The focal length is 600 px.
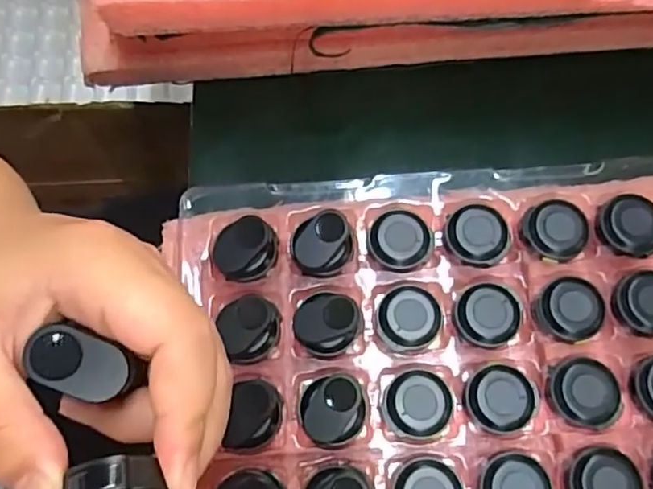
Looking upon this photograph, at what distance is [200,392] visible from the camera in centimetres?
16.3

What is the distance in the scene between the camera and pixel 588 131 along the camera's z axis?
374 mm

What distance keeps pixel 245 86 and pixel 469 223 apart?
158mm

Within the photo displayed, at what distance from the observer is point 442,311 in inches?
10.71

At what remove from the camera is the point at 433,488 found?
24.8 cm

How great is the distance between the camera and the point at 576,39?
13.28 inches

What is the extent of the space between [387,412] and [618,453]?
97 mm

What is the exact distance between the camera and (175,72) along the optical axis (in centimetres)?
33.9

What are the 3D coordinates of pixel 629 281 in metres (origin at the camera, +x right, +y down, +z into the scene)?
(0.137, 0.017, 0.274)

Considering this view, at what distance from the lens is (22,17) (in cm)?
86.2

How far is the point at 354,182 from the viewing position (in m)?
0.299

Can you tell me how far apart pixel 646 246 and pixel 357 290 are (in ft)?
0.443

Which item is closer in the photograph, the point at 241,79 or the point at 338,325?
the point at 338,325

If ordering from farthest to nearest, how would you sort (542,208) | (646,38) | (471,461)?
(646,38)
(542,208)
(471,461)

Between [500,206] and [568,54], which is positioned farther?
[568,54]

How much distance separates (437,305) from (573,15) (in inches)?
5.61

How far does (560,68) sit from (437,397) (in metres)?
0.216

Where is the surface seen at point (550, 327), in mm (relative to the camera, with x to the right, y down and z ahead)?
(100, 37, 269)

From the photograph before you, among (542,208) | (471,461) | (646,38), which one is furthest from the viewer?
(646,38)

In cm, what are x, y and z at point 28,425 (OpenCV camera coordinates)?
(-7.9, 4.8, 15.9)

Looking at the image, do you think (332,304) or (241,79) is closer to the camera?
(332,304)

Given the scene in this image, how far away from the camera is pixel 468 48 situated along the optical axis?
0.339 m

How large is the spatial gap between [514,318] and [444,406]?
51mm
